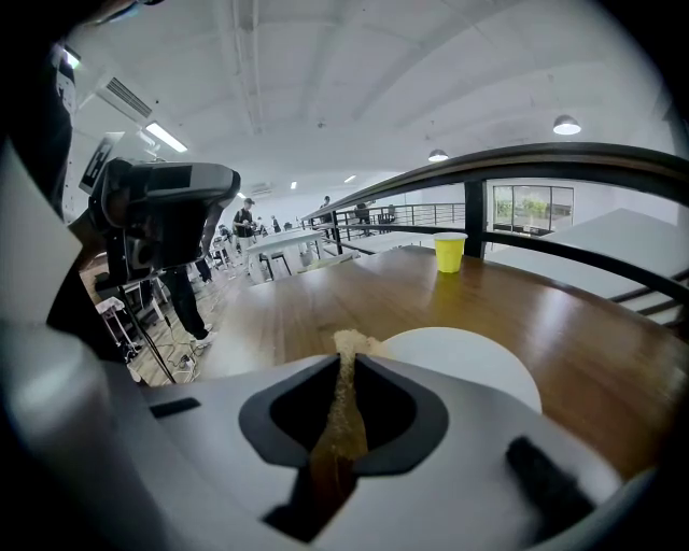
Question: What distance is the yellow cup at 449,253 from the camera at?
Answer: roughly 29.9 cm

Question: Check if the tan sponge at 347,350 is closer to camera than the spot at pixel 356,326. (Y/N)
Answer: Y

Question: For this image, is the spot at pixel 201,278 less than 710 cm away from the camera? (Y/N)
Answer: Y

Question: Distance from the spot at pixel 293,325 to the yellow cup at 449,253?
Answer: roughly 32.1 cm

